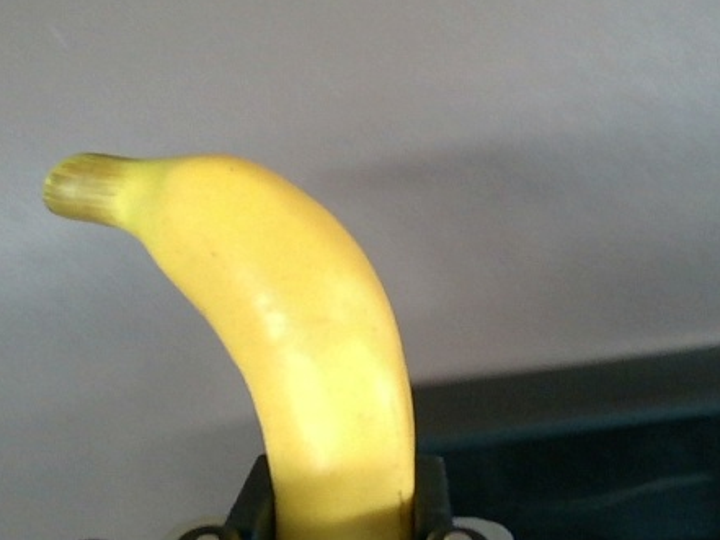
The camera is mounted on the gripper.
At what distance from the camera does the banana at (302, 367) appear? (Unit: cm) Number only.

12.9

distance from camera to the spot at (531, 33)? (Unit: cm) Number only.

32.5

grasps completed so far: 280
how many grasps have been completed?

280 grasps

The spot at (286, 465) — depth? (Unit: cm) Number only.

13.4

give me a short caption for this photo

yellow banana held in a gripper

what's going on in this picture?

a shiny yellow banana is held upright between dark gripper fingers, with a plain grey surface and a dark area behind it.

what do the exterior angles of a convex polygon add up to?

they add up to 360 degrees, taking one at each corner.

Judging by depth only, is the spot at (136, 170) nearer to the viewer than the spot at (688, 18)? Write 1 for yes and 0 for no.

1

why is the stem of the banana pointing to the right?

it's actually pointing to the left, not the right.

